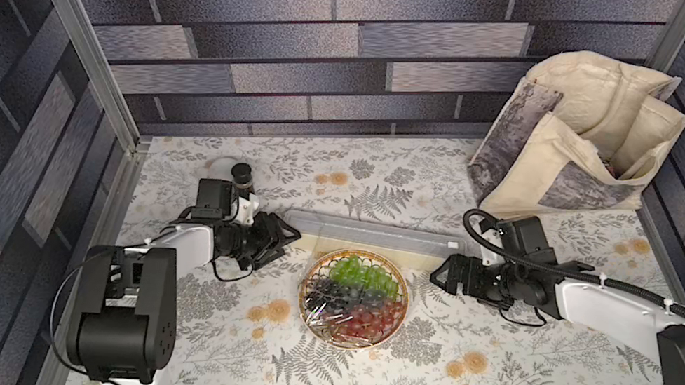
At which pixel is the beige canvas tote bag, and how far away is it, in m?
(581, 132), 1.091 m
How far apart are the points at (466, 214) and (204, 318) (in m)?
0.518
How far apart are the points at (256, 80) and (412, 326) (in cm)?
63.1
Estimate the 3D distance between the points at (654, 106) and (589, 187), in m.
0.182
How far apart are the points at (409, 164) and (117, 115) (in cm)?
69.2
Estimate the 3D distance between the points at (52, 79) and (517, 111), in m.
0.884
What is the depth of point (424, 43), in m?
1.088
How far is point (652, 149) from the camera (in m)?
0.868
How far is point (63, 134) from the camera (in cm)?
99.3
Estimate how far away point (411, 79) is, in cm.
115.5
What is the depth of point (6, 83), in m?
0.828
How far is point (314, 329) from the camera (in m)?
0.897
